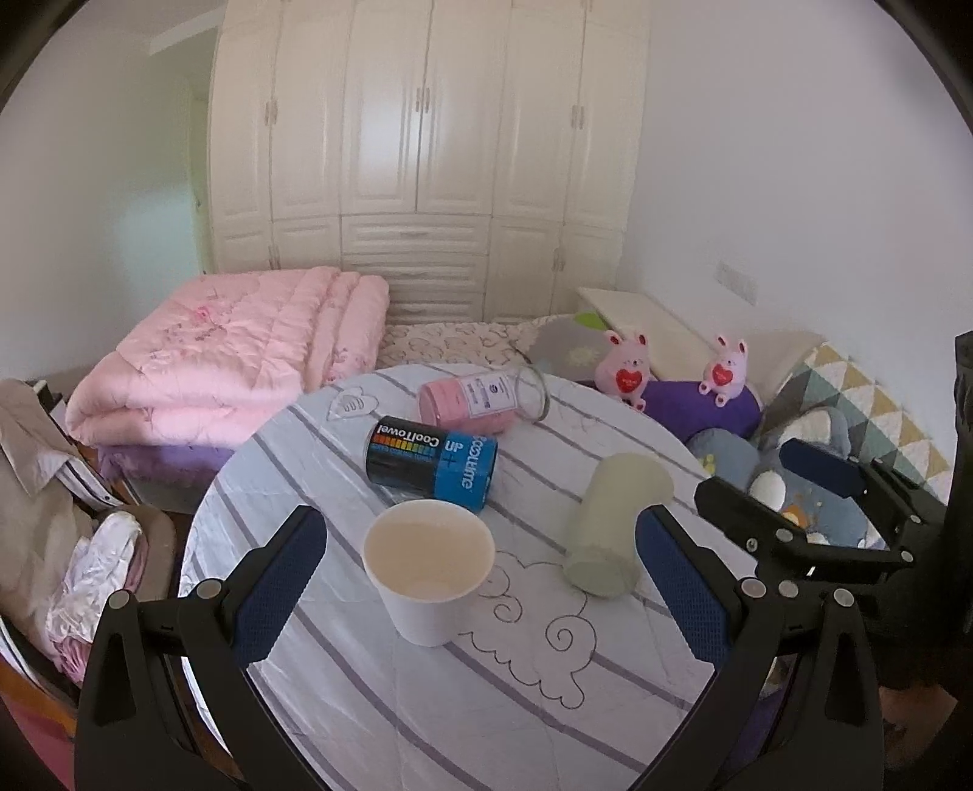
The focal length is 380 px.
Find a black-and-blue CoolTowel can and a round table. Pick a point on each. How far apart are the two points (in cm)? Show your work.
Black-and-blue CoolTowel can: at (433, 458), depth ≈ 30.3 cm
Round table: at (377, 700), depth ≈ 18.0 cm
Difference in the image plane ≈ 15.1 cm
Depth difference = 30.3 - 18.0 = 12.3 cm
Distance = sqrt(difference in the image plane^2 + depth difference^2) = sqrt(15.1^2 + 12.3^2) = 19.5 cm
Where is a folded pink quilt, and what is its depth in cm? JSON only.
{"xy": [231, 372], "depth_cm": 74.8}
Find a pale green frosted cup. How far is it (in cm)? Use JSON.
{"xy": [615, 524], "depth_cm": 25.0}
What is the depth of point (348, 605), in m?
0.237
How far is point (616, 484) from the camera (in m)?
0.279
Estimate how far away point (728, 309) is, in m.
1.162
